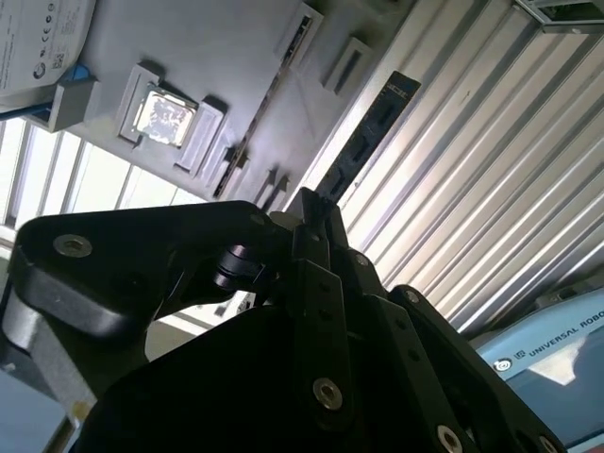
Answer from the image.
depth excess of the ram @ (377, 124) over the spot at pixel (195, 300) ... 1.5 in
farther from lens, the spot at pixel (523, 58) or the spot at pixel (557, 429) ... The spot at pixel (557, 429)
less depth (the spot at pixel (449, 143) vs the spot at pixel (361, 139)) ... The spot at pixel (361, 139)
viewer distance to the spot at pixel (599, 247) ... 12.9 in
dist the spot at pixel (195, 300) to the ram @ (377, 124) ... 3.5 in
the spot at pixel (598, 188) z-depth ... 11.9 in
